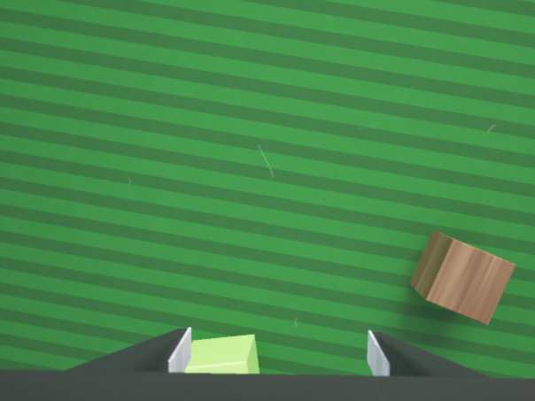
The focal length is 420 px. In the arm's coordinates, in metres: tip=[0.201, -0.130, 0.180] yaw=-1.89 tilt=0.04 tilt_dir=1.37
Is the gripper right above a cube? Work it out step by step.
Cube: pixel (461, 277)
Going straight down, the gripper lands at: (291, 249)
Gap right in the image: about 0.103 m
Gap up in the image: about -0.007 m
Image right, in the arm's axes = (cos(yaw), sin(yaw)) = (cos(-1.89), sin(-1.89)) = (-0.314, -0.949)
Image up, in the arm's axes = (-sin(yaw), cos(yaw)) = (0.949, -0.314)
Move = gap right * image right + gap up * image up = 0.103 * (-0.314, -0.949) + (-0.007) * (0.949, -0.314) = (-0.039, -0.096) m
New position = tip + move = (0.201, -0.130) + (-0.039, -0.096) = (0.162, -0.226) m
Distance to move = sqrt((-0.039)^2 + (-0.096)^2) = 0.104 m
Lined up (within 0.02 m)? 0.104 >= 0.02, so no
